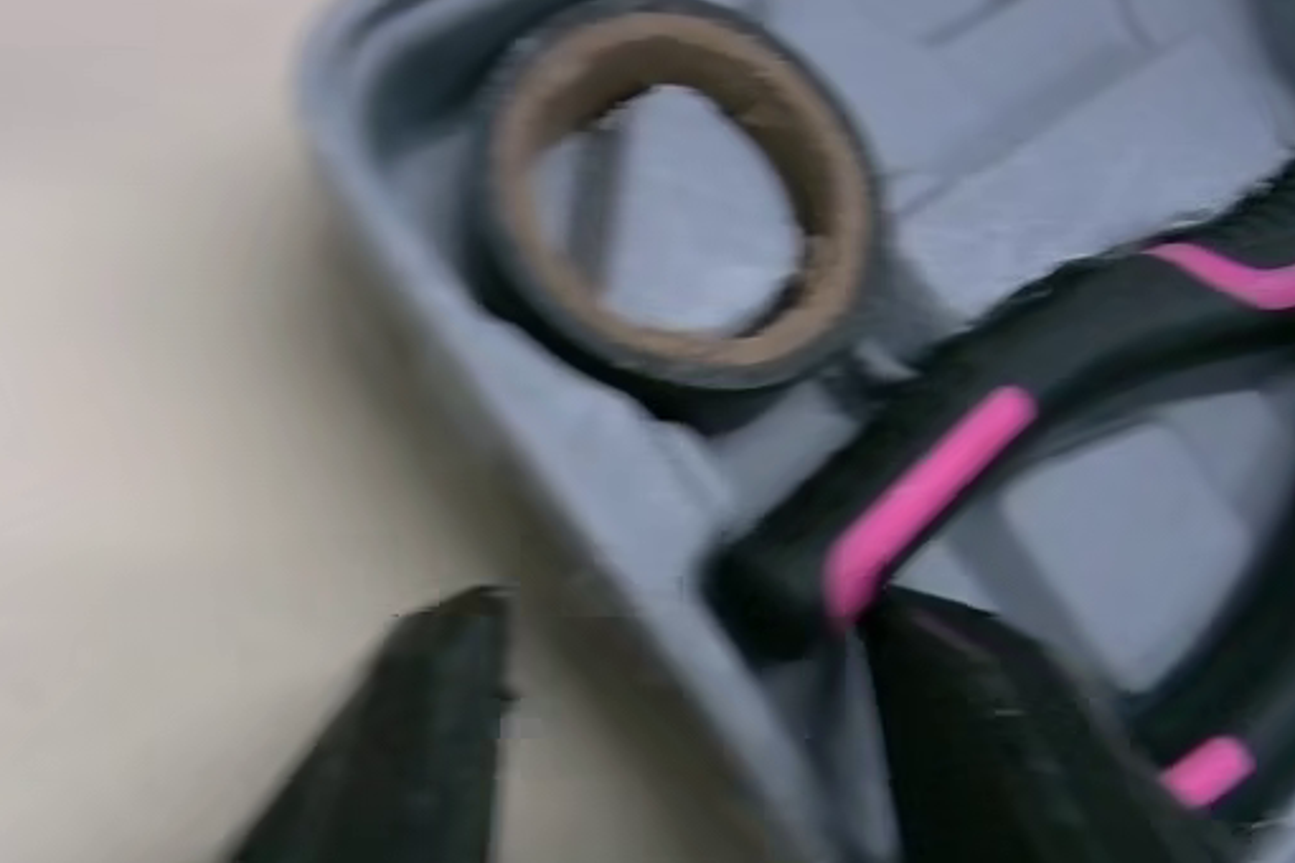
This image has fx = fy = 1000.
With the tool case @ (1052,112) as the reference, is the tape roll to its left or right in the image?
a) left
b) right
a
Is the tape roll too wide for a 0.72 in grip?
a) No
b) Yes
b
